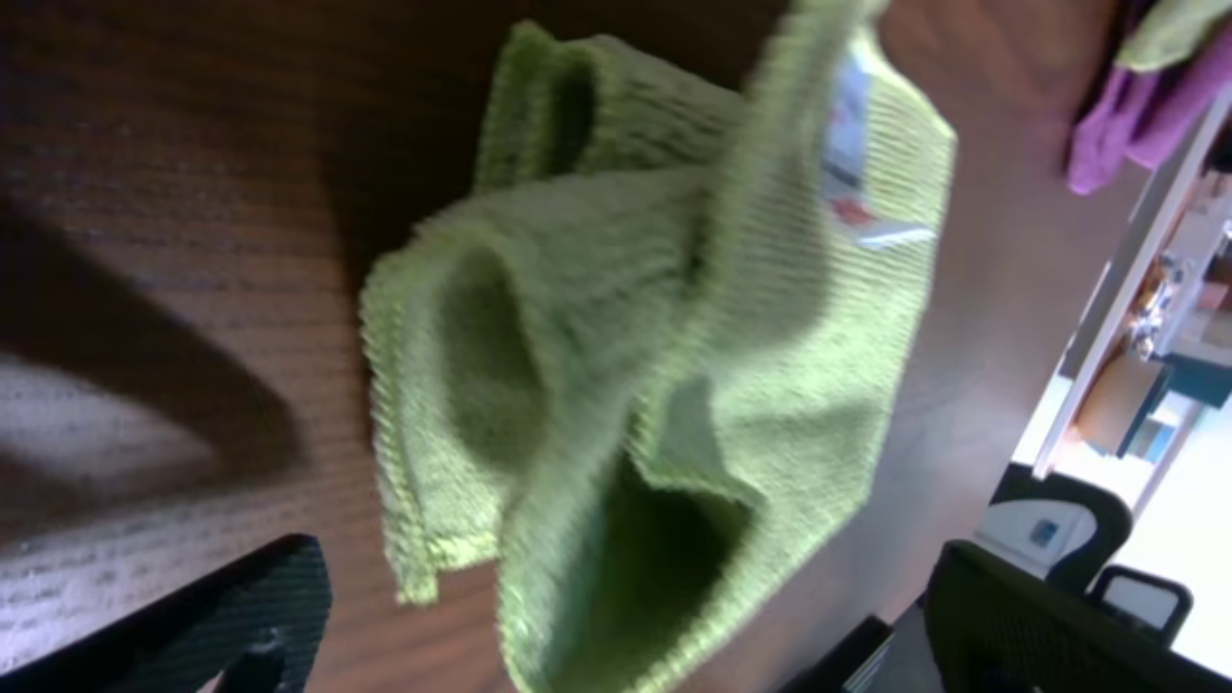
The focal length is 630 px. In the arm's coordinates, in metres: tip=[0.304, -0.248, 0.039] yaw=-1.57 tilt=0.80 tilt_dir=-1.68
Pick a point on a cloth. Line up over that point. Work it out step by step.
Cloth: at (640, 320)
Where the gripper would land: (614, 568)
Error right in the picture ≈ 0.005 m
Error up in the picture ≈ 0.041 m
Picture right, in the arm's axes = (cos(yaw), sin(yaw)) = (cos(-1.57), sin(-1.57)) = (0.001, -1.000)
Picture up, in the arm's axes = (-sin(yaw), cos(yaw)) = (1.000, 0.001)
Move = error right × picture right + error up × picture up = 0.005 × (0.001, -1.000) + 0.041 × (1.000, 0.001) = (0.041, -0.005) m
Target = tip + move = (0.304, -0.248) + (0.041, -0.005) = (0.345, -0.253) m
Length of the move = √(0.041² + (-0.005)²) = 0.041 m
Lined up before the move (within 0.02 m)? 0.041 ≥ 0.02, so no
